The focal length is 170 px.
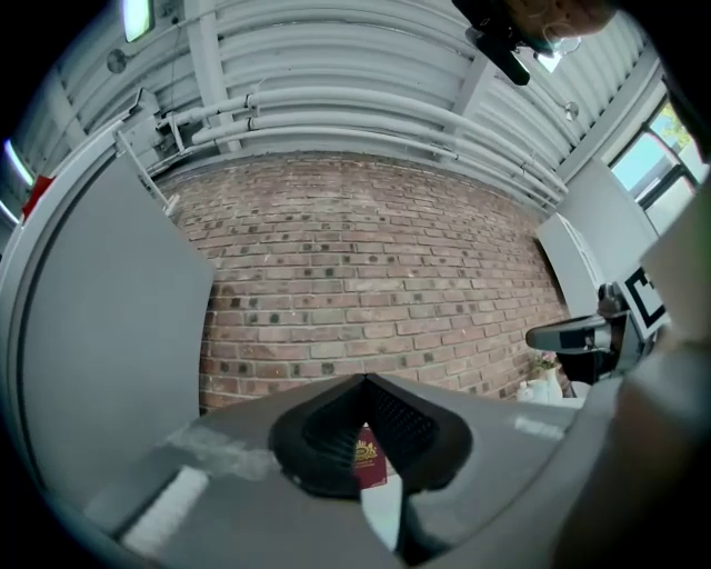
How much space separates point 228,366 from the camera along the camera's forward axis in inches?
17.88

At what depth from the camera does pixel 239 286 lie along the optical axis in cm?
56.6

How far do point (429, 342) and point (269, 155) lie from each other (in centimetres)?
152.3

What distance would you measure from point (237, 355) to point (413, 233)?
35.28 inches

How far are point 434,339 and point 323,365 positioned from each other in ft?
1.356

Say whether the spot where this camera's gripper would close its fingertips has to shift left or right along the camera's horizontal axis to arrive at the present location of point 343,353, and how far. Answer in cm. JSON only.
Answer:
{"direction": "left", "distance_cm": 5.7}

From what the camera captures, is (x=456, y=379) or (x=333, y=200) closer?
(x=456, y=379)

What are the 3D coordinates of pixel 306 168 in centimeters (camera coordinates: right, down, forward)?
(-33.0, -75.0, 89.5)

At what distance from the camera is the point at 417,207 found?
866 millimetres

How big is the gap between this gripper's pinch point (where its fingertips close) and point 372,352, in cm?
46.7

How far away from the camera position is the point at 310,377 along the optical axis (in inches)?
19.20

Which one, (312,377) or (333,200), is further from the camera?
(333,200)

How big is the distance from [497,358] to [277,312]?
929 mm

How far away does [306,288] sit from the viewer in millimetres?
601

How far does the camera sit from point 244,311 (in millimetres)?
535

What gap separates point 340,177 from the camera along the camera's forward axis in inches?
35.04

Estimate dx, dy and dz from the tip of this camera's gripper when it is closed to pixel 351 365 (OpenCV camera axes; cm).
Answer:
(-3.1, 20.1, 41.1)

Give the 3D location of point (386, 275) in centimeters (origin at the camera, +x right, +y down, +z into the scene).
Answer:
(11.0, -5.1, 66.7)

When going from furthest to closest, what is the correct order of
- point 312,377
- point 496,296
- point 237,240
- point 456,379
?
point 496,296, point 237,240, point 456,379, point 312,377

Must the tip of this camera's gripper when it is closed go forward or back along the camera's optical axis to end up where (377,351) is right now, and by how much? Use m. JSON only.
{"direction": "forward", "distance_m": 0.438}

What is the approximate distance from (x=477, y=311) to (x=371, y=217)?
26.19 inches

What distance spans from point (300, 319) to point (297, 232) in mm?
384

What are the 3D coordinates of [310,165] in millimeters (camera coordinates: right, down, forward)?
(-310, -793, 917)

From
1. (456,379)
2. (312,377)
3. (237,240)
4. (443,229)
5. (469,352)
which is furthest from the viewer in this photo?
(443,229)

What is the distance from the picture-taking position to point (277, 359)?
49.3 centimetres

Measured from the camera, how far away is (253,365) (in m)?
0.473

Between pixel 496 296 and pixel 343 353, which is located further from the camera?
pixel 496 296
